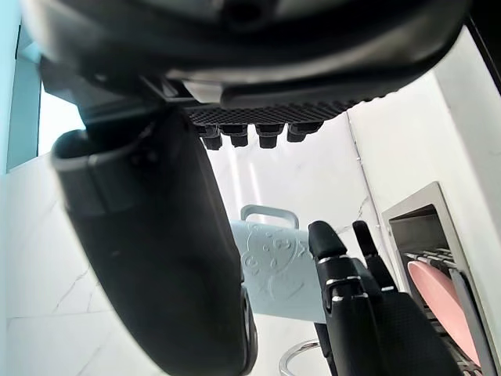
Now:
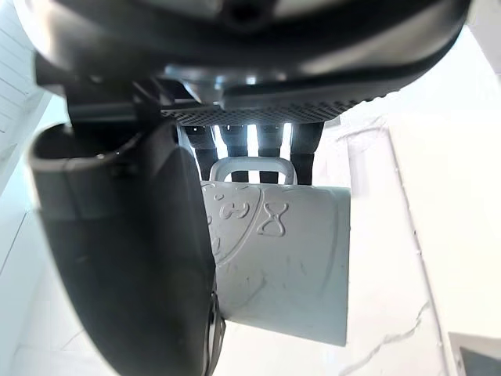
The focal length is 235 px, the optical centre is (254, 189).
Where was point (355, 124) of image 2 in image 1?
hidden
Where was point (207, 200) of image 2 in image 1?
hidden
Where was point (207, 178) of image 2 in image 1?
hidden
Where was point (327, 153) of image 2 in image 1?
hidden
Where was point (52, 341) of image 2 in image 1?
[42, 307]
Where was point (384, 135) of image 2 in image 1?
hidden
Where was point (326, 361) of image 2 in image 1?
hidden
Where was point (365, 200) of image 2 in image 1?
hidden
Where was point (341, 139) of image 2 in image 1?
hidden
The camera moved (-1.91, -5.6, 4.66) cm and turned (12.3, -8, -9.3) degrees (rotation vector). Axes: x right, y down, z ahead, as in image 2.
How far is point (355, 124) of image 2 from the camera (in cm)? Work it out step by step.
Match in image 1: hidden, so can't triangulate
Depth ≈ 90.1 cm
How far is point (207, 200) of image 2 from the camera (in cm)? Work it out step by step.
Match in image 1: hidden, so can't triangulate
Depth ≈ 10.8 cm
